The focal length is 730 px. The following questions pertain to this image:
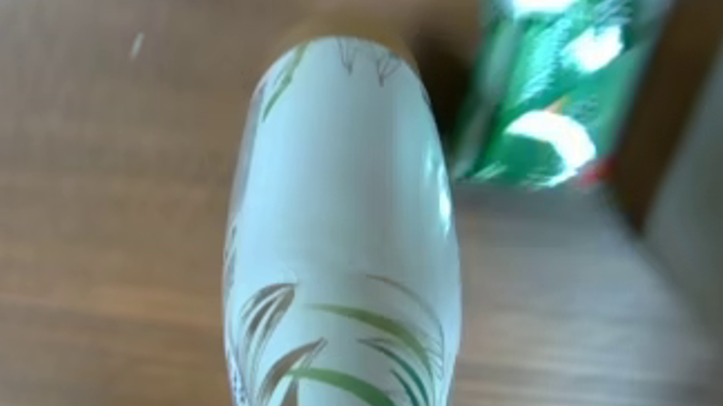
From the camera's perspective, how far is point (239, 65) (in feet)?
0.84

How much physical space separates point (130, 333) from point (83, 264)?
0.125 feet

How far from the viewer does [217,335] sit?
0.31 m

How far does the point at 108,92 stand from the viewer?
0.26 metres

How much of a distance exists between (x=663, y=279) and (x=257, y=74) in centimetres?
19.7

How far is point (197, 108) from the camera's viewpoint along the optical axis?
0.858 feet

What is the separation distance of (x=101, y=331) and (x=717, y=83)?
0.863 feet

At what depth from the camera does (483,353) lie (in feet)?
1.08

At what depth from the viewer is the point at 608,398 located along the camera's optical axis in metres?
0.35

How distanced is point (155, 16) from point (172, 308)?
0.12 m

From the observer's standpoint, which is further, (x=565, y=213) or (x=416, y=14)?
(x=565, y=213)

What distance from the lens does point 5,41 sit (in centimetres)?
24.4

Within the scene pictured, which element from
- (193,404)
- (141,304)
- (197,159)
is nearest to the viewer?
(197,159)

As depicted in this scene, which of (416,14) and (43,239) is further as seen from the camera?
(43,239)

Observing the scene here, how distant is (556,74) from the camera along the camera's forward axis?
237 mm

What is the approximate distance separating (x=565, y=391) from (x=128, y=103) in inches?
9.34

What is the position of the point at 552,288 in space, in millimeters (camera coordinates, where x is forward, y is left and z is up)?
(315, -83, -38)

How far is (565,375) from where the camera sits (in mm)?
340

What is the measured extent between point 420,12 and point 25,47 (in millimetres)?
134

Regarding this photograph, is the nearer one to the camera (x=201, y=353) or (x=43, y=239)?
(x=43, y=239)

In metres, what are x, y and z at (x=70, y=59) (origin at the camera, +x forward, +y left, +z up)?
(0.249, 0.099, 0.049)

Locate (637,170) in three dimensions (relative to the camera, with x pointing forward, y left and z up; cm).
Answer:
(29.2, -11.0, 1.3)

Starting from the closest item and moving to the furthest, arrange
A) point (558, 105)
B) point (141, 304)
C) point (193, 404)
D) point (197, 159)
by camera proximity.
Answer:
point (558, 105) < point (197, 159) < point (141, 304) < point (193, 404)
